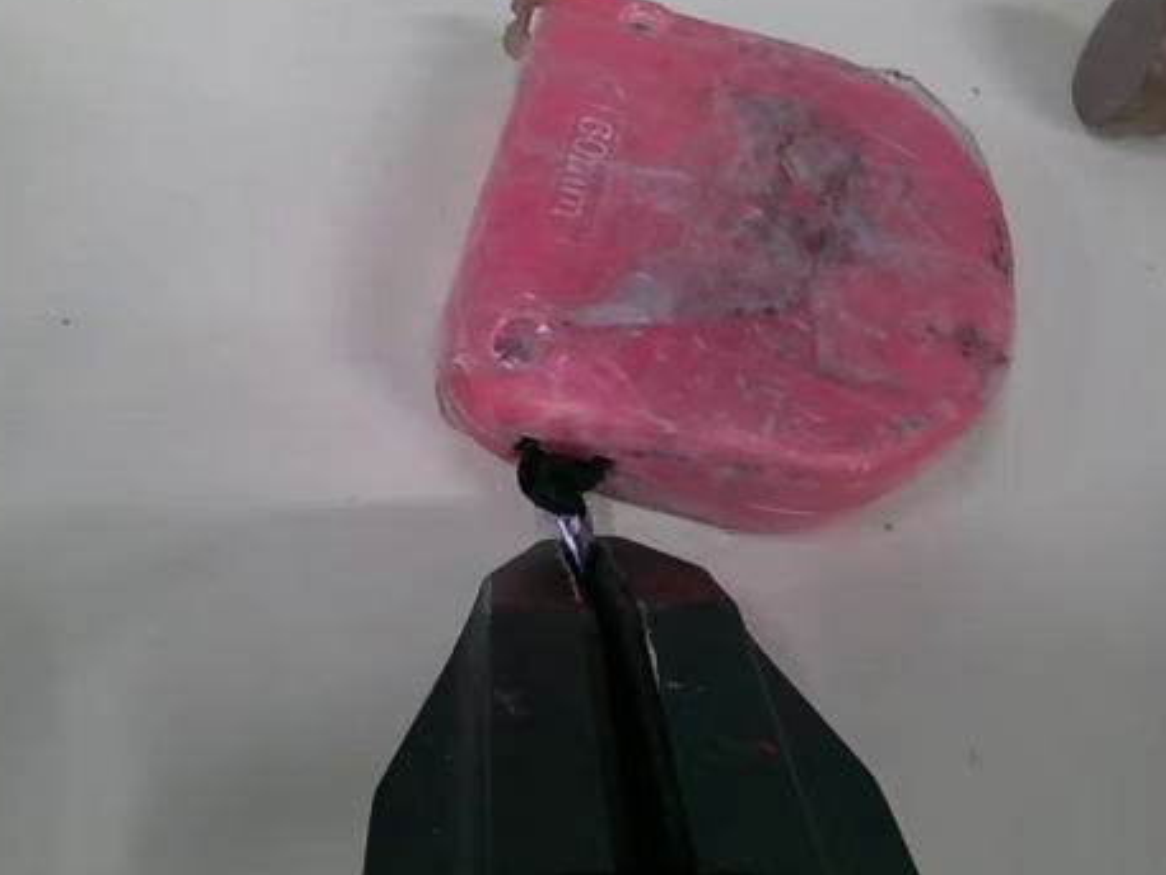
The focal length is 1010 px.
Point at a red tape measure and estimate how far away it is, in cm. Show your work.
Location: (739, 349)
Endpoints: (478, 208), (1008, 352)
Span in the image = √((1008 − 478)² + (352 − 208)²) = 549 px
Actual span ≈ 5.3 cm
Depth = focal length × actual span ÷ span in the image = 1010 × 5.3 ÷ 549 = 9.8 cm
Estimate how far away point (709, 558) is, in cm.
10.0
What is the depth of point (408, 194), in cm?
11.1
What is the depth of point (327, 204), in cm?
11.0
